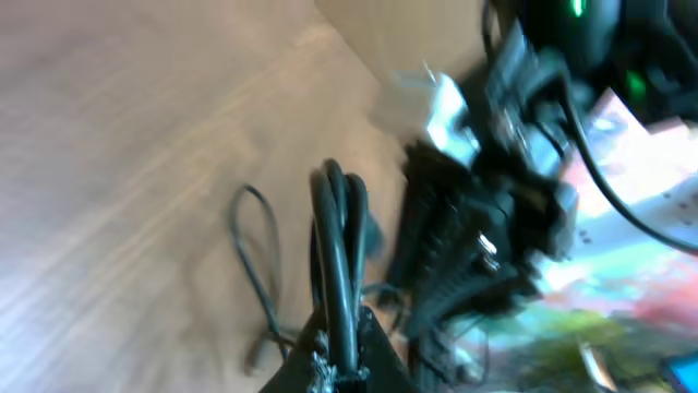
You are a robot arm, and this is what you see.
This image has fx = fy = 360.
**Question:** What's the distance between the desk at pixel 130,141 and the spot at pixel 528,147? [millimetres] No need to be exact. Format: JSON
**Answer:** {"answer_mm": 306}

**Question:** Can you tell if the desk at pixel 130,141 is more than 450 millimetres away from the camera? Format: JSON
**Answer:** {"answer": false}

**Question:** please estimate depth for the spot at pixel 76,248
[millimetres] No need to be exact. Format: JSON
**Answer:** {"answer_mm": 235}

